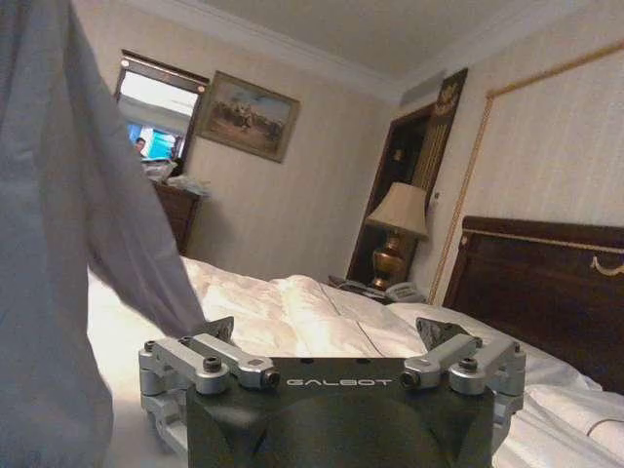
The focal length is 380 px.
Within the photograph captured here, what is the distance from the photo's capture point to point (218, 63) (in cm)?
350.0

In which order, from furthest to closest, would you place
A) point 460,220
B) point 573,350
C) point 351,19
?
1. point 351,19
2. point 460,220
3. point 573,350

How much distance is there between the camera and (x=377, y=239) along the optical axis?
12.456 feet

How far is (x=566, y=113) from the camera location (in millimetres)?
1770

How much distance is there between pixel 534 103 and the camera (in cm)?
198.4

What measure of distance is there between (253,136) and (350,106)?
102.4 centimetres

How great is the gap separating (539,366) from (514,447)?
2.858 feet

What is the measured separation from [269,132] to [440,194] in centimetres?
178.1

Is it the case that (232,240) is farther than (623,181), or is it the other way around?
(232,240)

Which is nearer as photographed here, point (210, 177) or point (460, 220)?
point (460, 220)

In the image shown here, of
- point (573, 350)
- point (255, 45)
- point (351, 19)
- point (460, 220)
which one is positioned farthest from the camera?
point (255, 45)

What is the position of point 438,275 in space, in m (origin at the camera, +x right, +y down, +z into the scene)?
(0.831, 0.245, 2.419)

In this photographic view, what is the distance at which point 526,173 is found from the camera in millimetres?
1923

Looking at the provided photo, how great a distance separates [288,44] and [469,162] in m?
2.184

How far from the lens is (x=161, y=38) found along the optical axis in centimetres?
337.3

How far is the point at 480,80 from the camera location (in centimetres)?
254.8

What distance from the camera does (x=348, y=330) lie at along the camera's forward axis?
101.3cm

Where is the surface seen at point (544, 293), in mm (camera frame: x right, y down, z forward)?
(985, 237, 1572)

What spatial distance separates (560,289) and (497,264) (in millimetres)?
377

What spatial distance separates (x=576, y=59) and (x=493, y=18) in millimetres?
916

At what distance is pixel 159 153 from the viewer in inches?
134.85

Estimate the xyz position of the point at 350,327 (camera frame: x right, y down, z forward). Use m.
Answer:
(0.117, 0.244, 1.033)

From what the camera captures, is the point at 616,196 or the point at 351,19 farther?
the point at 351,19
